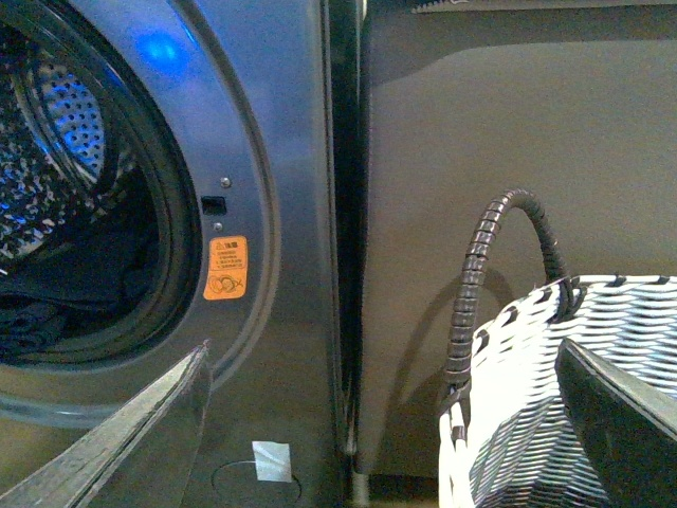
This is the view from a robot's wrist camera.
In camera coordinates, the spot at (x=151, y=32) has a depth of 257 mm.
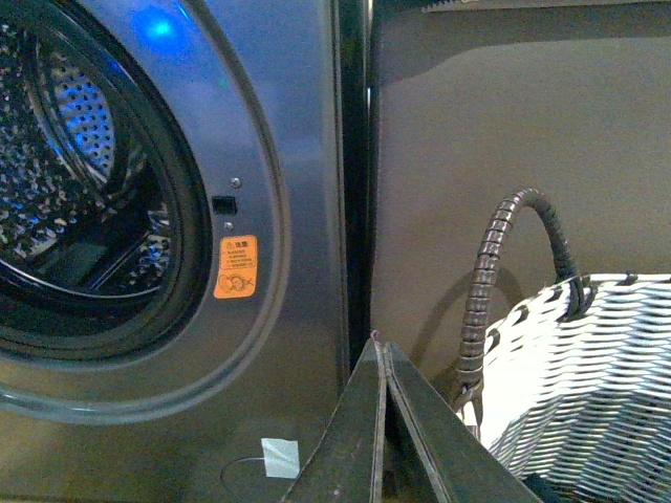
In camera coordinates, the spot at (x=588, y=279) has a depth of 286 mm.
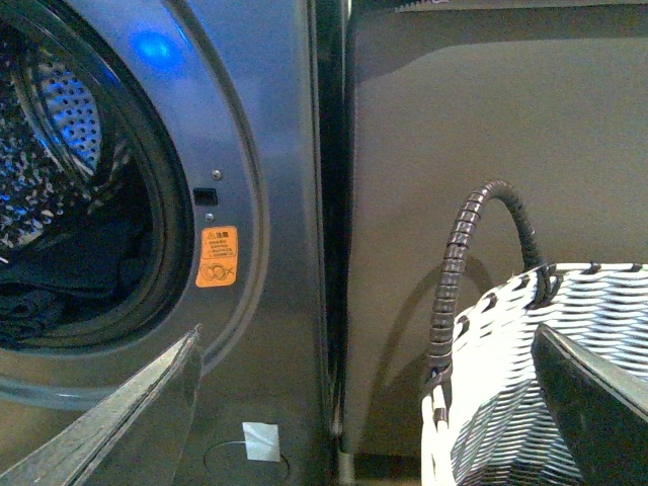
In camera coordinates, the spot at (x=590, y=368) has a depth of 80 mm.
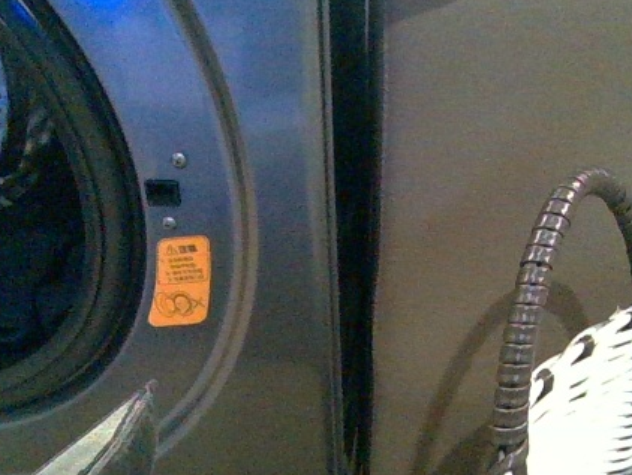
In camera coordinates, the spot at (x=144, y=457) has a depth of 93 mm.
